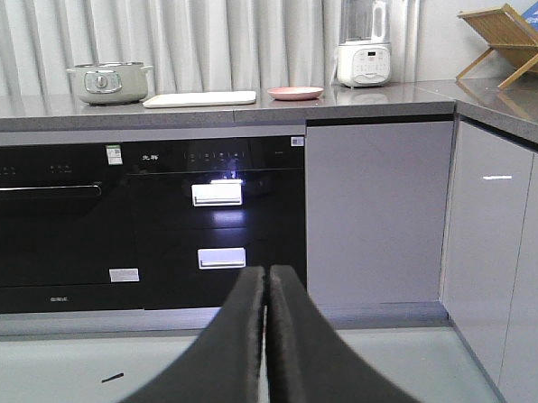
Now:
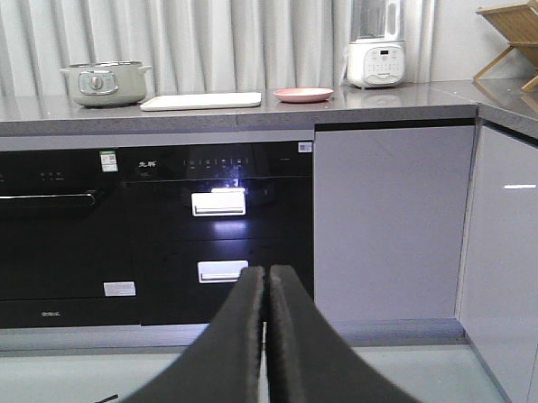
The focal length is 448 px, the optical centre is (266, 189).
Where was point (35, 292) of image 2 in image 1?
[44, 279]
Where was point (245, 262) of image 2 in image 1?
[242, 249]
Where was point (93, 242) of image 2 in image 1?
[99, 231]
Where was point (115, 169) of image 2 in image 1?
[120, 162]
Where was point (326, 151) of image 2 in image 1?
[316, 145]
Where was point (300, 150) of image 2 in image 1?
[292, 144]
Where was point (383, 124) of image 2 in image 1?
[369, 120]
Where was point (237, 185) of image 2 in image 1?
[234, 177]
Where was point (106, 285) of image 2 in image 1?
[111, 271]
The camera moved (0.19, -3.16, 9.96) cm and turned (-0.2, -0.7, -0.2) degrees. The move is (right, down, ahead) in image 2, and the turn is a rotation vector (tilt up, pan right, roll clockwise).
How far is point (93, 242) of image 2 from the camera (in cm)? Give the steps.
Match in image 1: (99, 231)
Lens distortion: small
Corrected for the turn = (99, 231) rotated by (0.2, 0.7, 0.2) degrees = (105, 229)
Disparity in y = 229 − 242 = -13 px
Pixels from centre = 229 − 189 = 40 px
Depth = (focal length × move down − pixels from centre × move ahead) / disparity = (448 × (-3.16) − 40 × 9.96) / (-13) = (-1415.68 − 398.4) / (-13) = -1814.08 / (-13) = 139.5 cm
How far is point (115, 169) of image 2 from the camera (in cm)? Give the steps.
Match in image 1: (120, 162)
Lens distortion: small
Corrected for the turn = (120, 162) rotated by (0.2, 0.7, 0.2) degrees = (126, 160)
Disparity in x = 126 − 115 = 11 px
Pixels from centre = 126 − 266 = -140 px
Depth = (focal length × move right − pixels from centre × move ahead) / disparity = (448 × 0.19 − (-140) × 9.96) / 11 = (85.12 − (-1394.4)) / 11 = 1479.52 / 11 = 134.5 cm
